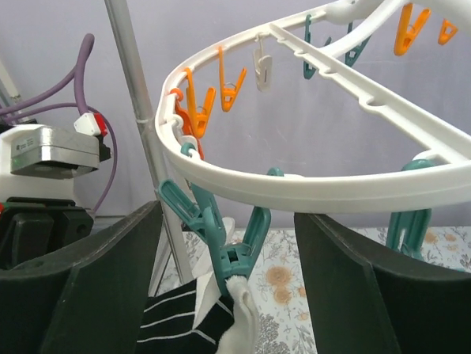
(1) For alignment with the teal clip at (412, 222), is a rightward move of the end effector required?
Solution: Yes
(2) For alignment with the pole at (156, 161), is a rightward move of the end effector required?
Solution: No
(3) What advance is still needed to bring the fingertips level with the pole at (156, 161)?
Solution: 7 inches
